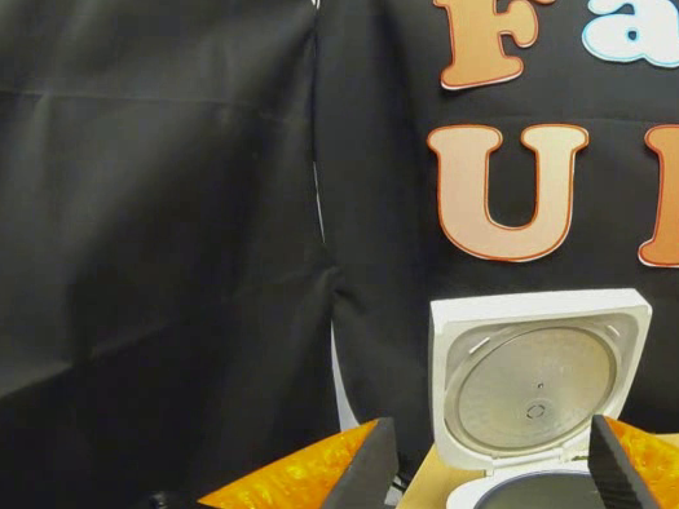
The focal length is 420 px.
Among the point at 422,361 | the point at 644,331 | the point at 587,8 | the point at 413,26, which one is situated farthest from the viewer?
the point at 422,361

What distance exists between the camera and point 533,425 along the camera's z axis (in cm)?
38.5

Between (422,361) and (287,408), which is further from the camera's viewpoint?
(422,361)

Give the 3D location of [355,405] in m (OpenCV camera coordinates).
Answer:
(0.017, 0.453, 1.052)

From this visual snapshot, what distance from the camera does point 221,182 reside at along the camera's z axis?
771 millimetres

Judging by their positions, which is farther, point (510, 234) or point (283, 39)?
point (283, 39)

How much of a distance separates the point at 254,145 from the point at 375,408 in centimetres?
78.8

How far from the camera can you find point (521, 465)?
0.395m

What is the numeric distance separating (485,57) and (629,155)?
1.257 feet

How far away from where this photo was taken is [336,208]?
978 mm

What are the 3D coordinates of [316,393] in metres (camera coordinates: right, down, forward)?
(-0.077, 0.379, 0.972)

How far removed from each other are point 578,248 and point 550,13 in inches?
22.98

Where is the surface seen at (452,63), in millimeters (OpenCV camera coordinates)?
(209, -470, 786)

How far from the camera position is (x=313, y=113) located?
3.156 ft

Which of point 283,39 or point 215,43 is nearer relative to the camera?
point 215,43

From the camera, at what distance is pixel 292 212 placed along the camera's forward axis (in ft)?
3.068

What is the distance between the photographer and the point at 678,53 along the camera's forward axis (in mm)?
514

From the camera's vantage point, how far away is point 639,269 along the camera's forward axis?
0.621 meters

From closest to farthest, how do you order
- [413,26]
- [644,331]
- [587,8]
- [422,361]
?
[644,331]
[587,8]
[413,26]
[422,361]

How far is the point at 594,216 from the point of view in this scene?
66.0 centimetres

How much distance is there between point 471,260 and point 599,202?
0.303m

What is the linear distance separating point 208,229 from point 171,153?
172 mm

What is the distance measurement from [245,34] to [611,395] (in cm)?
98.2
